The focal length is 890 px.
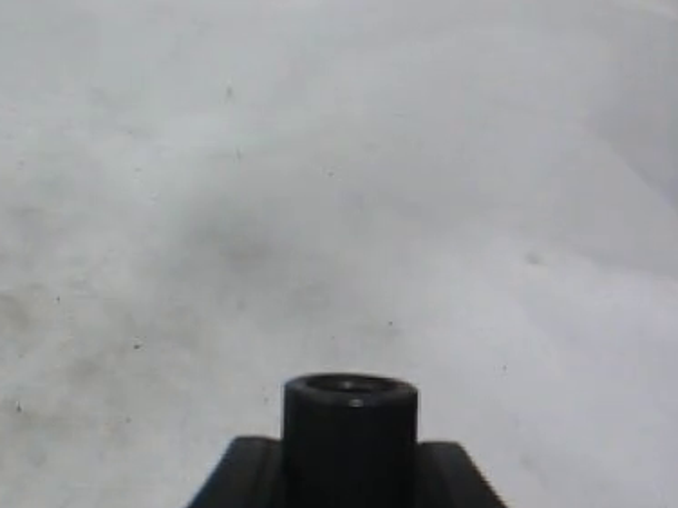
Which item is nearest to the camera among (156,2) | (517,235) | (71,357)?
(71,357)

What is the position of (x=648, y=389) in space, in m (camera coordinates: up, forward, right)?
(-0.054, 0.354, 0.122)

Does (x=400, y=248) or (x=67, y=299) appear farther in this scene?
(x=400, y=248)

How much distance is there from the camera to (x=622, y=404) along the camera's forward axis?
345mm

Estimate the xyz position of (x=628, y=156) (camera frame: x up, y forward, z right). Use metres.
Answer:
(0.054, 0.496, 0.160)

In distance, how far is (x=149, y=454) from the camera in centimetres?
28.7

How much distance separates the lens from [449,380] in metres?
0.339

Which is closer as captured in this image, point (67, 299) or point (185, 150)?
point (67, 299)

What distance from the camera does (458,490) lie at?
100 mm

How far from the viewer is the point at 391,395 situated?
11.2cm

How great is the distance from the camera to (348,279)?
1.228 ft

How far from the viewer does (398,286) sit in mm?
377

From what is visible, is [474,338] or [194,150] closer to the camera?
[474,338]

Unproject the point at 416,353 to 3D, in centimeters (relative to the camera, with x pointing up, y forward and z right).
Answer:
(-3.9, 34.7, 3.0)

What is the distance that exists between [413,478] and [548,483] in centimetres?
21.3

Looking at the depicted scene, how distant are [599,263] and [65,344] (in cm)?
23.9

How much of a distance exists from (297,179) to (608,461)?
0.191 m

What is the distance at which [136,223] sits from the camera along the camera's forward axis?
1.242 ft

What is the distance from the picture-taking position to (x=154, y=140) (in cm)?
42.9

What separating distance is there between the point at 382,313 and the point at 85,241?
4.89 inches

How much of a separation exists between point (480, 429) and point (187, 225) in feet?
0.499

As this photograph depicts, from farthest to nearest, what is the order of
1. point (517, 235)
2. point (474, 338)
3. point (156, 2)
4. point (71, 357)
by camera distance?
point (156, 2) → point (517, 235) → point (474, 338) → point (71, 357)

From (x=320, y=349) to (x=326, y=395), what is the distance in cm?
22.8
